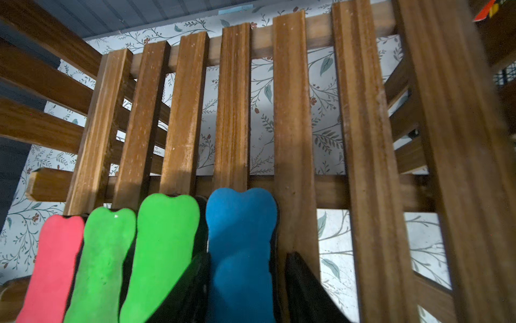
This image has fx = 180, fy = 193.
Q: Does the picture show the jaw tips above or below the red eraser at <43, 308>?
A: In the picture, the jaw tips are above the red eraser at <43, 308>.
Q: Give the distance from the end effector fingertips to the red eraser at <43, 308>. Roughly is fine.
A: It's 5 in.
